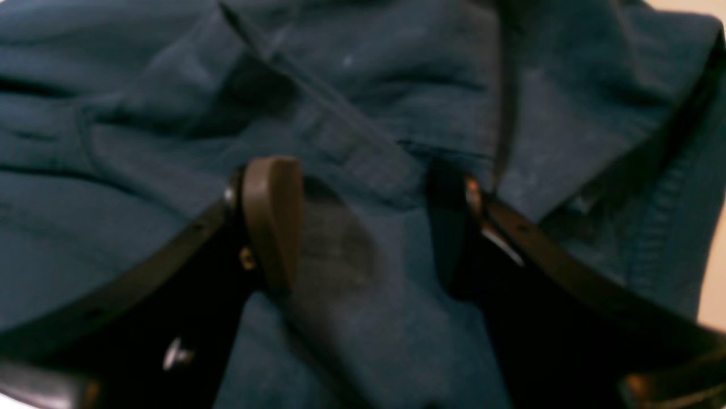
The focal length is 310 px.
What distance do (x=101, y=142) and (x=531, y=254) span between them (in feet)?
0.528

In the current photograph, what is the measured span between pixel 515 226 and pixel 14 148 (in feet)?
0.639

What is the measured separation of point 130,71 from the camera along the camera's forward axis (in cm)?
13.2

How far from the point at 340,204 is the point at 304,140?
2.9 cm

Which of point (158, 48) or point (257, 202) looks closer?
point (257, 202)

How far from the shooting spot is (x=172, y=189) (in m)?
0.122

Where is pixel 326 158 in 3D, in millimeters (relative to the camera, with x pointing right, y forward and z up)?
(-14, 121, 18)

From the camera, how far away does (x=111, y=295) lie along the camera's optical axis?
56 millimetres

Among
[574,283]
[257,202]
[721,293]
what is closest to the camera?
[574,283]

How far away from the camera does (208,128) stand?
0.416 feet

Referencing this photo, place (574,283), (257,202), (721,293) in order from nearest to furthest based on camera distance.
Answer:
(574,283) < (257,202) < (721,293)

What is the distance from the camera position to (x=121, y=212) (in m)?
0.127

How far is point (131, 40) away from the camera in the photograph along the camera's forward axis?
0.432ft

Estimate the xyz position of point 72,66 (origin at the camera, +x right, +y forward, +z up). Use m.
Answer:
(-0.126, 0.132, 0.060)

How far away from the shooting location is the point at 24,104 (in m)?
0.132

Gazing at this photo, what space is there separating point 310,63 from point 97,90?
9.4cm

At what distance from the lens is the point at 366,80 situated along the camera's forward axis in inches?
4.80

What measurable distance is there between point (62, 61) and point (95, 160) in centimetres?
4.9

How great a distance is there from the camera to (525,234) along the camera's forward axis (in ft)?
0.242

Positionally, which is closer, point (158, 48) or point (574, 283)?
point (574, 283)

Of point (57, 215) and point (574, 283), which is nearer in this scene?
point (574, 283)

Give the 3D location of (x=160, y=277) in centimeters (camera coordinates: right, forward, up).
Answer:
(-4.0, 6.0, -1.4)
